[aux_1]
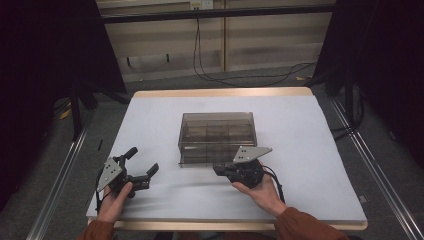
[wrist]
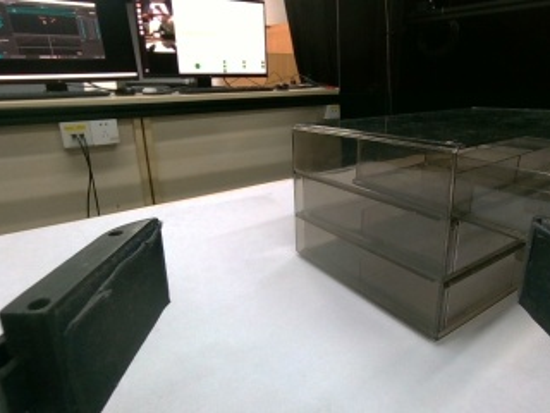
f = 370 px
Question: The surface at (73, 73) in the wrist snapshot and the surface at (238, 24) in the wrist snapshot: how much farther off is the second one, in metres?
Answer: 0.184 meters

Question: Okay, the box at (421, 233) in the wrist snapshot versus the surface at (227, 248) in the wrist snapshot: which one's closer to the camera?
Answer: the box at (421, 233) in the wrist snapshot

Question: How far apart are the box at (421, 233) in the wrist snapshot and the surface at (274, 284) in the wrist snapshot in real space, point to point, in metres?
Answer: 0.115 meters

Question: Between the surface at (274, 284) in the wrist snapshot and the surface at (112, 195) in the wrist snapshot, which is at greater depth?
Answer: the surface at (112, 195) in the wrist snapshot

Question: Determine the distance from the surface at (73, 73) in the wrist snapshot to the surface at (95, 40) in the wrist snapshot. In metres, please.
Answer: 0.112 meters

